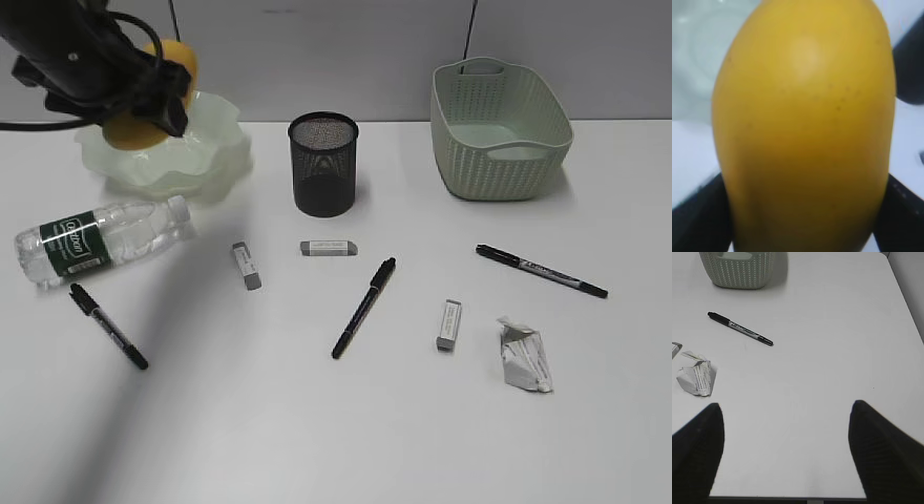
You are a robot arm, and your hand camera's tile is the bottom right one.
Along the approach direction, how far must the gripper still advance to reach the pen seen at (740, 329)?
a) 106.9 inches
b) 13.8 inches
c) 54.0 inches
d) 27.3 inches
b) 13.8 inches

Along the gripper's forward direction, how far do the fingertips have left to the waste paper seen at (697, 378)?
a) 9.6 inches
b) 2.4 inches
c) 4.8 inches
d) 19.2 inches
a) 9.6 inches

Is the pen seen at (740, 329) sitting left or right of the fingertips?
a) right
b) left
b) left

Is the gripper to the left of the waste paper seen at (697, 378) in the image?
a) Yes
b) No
b) No

